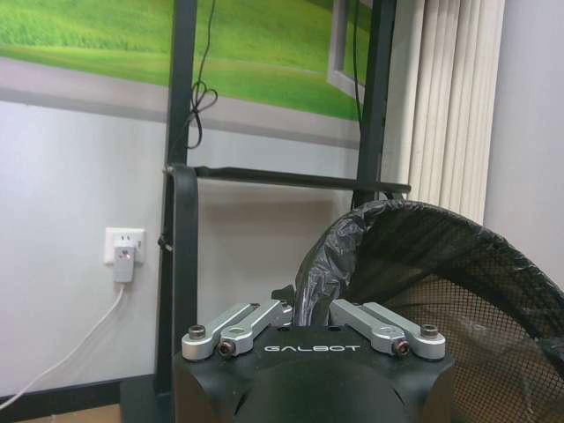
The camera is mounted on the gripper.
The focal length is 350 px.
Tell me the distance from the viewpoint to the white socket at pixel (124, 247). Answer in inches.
The white socket at pixel (124, 247) sits about 31.6 in away.

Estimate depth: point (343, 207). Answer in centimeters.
Looks like 107.4 cm.

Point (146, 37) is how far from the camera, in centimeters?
79.3 cm, roughly.

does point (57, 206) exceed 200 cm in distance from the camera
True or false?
false

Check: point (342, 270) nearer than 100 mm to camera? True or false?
false

